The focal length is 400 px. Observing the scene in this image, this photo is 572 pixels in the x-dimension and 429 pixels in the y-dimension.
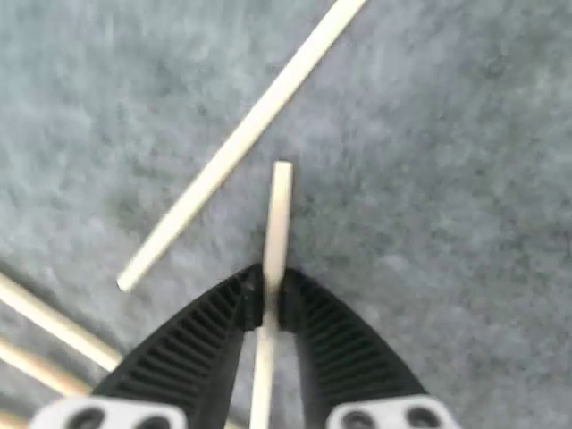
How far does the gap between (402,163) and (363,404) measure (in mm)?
64

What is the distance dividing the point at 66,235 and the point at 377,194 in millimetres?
89

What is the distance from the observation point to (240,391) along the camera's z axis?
0.423 ft

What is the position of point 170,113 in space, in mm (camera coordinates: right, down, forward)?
(-33, -27, 108)

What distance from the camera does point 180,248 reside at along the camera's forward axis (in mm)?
117

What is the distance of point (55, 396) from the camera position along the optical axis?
5.05 inches

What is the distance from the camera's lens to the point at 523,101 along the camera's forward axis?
10.8 centimetres

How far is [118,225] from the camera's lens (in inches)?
4.53

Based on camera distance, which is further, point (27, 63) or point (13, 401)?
point (13, 401)

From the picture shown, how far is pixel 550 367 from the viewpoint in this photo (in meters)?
0.128

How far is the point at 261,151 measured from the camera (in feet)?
0.363

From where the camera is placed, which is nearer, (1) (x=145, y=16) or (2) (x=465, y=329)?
(1) (x=145, y=16)

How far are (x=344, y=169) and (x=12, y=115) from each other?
0.296 ft

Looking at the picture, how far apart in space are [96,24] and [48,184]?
45 mm

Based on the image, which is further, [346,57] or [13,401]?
[13,401]

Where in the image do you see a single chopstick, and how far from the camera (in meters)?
(278, 210), 0.113 meters

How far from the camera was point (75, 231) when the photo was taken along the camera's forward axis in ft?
0.378

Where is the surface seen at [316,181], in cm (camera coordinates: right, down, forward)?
(0.6, -0.9, 11.3)
